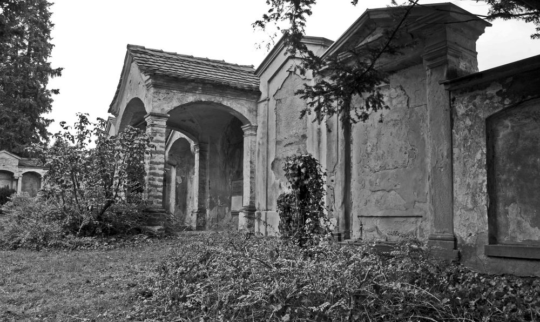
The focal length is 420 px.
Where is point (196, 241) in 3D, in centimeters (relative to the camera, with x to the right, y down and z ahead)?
(-104, 114, 593)

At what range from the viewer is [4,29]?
16.7 m

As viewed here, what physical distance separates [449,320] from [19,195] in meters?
13.2

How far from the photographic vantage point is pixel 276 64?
11.1 meters

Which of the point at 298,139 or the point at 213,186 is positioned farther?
the point at 213,186

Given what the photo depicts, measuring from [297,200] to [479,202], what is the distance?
2.77 metres

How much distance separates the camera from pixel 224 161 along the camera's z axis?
14.8m

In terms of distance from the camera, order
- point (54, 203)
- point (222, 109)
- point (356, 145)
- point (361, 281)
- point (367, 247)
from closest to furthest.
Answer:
point (361, 281) < point (367, 247) < point (356, 145) < point (54, 203) < point (222, 109)

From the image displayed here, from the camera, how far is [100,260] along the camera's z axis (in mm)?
6793

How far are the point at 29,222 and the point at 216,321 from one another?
25.8 ft

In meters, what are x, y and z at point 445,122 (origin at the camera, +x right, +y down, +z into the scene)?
(2.25, -0.50, 5.38)

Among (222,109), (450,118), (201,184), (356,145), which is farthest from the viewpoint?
(201,184)

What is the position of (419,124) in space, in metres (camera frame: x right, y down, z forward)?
(2.12, -0.52, 5.96)

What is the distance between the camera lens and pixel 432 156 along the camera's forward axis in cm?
553

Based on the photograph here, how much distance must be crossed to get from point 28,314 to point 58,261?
2.99m

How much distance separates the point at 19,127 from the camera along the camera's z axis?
24.7 metres

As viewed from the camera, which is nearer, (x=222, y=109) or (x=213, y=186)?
(x=222, y=109)

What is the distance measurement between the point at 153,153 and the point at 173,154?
24.6 ft

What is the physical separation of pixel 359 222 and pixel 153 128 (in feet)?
20.2

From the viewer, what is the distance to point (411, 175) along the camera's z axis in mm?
5988

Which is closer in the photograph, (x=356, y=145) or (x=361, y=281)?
(x=361, y=281)

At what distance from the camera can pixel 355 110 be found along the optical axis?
595 centimetres

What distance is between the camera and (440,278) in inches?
149
